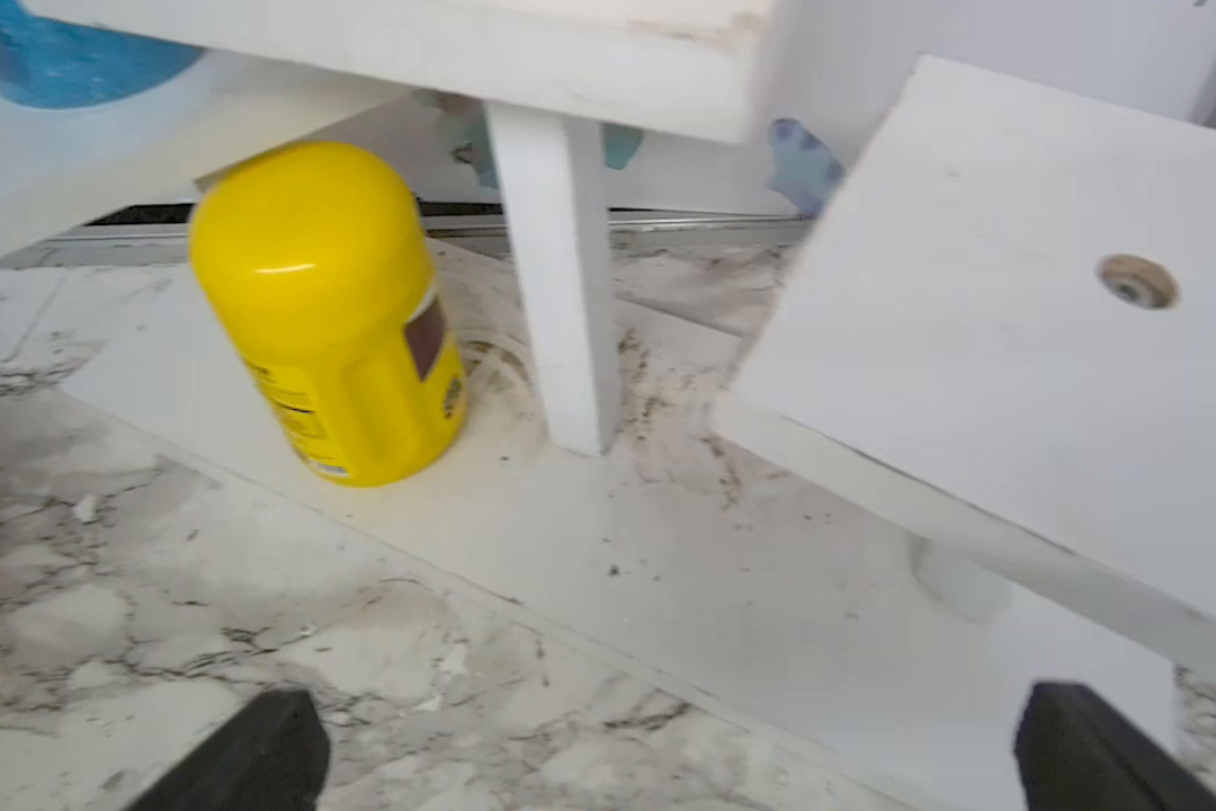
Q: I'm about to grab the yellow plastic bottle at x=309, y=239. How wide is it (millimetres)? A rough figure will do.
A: 67 millimetres
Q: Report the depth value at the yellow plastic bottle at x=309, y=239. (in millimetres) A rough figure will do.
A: 237 millimetres
